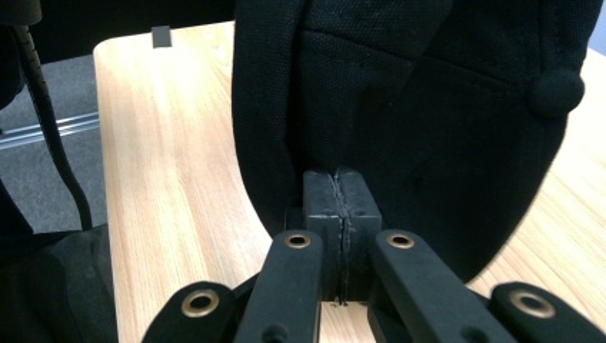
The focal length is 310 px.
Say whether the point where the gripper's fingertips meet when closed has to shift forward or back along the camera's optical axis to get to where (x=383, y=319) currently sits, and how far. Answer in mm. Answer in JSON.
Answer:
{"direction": "back", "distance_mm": 44}

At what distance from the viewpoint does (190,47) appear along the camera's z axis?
0.356m

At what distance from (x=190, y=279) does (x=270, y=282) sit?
153mm

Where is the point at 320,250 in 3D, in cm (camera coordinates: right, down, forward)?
(0.4, 1.7, 6.6)

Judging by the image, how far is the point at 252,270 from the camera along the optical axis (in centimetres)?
19.4

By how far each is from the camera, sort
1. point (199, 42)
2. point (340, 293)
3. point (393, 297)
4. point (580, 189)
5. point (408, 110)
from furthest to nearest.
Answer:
point (199, 42) → point (580, 189) → point (408, 110) → point (340, 293) → point (393, 297)

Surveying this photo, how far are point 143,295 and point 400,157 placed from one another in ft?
0.536

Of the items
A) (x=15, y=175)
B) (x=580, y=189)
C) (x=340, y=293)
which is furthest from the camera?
(x=15, y=175)

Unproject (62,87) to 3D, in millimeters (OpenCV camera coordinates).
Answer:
(-1009, -350, 1294)

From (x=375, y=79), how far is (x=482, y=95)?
0.052m

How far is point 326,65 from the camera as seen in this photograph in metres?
0.099

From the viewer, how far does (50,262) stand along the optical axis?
281 mm

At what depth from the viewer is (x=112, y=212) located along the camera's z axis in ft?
0.704

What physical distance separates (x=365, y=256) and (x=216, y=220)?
157 millimetres

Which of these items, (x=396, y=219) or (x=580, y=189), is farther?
(x=580, y=189)

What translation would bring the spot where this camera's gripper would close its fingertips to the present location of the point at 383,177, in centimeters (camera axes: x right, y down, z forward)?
(2.6, -0.4, 2.2)

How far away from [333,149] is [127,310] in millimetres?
159

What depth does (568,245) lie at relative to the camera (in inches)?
8.63

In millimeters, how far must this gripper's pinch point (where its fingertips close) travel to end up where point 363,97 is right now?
34

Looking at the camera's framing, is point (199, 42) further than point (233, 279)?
Yes

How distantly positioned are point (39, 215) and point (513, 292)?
1.226 metres

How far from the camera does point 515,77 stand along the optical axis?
118mm

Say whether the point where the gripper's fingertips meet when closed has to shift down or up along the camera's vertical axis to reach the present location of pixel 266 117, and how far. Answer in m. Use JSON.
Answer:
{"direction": "up", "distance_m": 0.023}

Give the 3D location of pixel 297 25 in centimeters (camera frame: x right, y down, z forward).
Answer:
(-0.1, -4.5, 9.4)

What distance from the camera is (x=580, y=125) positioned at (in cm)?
30.8

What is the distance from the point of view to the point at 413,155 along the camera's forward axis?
0.458 feet

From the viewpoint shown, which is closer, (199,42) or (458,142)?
(458,142)
